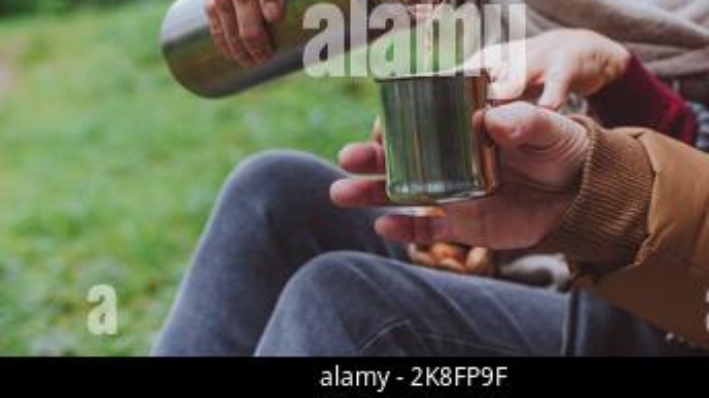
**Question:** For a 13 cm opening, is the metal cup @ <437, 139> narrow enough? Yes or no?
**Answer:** yes

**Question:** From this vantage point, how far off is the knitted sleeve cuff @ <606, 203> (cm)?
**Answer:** About 127.8 cm.

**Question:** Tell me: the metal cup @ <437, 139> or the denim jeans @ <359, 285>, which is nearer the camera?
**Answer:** I'd say the metal cup.

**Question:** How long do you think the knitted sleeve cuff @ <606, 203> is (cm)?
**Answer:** Approximately 9.2 cm.

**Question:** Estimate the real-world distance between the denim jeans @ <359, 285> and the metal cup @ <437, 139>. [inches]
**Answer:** My estimate is 9.7 in.

